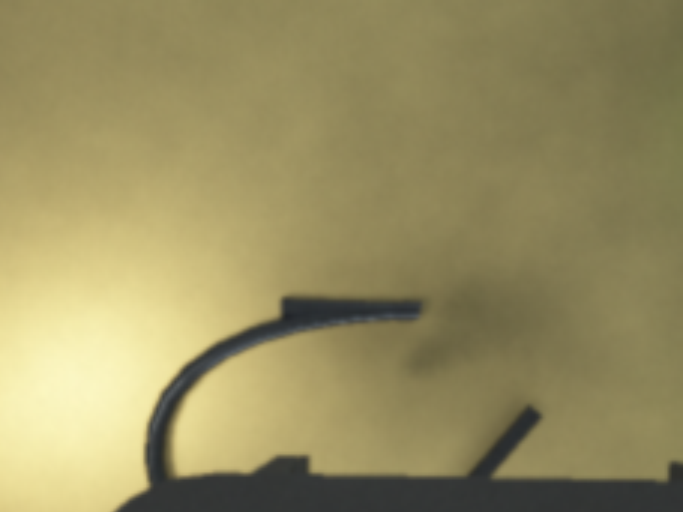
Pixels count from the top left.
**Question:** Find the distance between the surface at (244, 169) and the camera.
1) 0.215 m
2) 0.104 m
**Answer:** 1)

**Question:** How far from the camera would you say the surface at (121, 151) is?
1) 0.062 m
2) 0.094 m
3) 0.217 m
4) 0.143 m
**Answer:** 3)

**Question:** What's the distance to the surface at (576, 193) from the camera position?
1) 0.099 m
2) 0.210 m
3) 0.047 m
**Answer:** 2)

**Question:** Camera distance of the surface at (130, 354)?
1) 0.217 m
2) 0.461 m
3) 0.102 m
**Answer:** 1)

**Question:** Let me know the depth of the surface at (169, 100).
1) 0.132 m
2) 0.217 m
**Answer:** 2)

